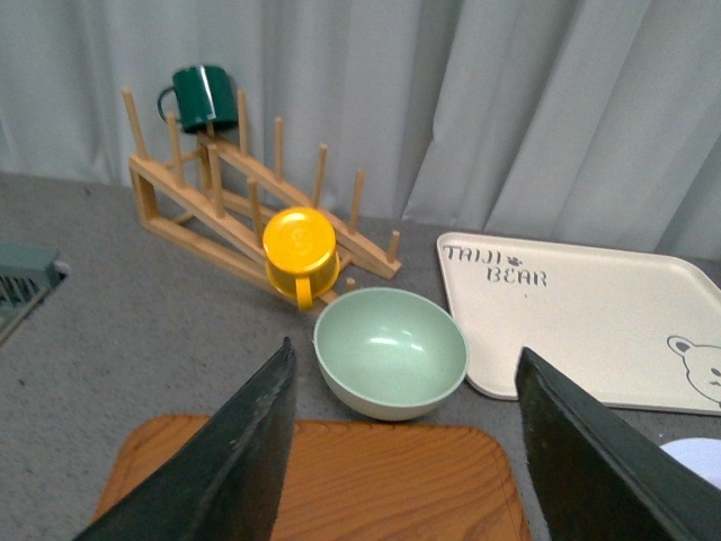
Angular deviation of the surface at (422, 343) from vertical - 36°
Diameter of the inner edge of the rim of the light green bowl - 0.13 m
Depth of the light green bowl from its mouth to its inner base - 0.05 m
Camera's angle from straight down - 54°
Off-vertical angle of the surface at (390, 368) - 84°
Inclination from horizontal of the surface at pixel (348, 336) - 54°
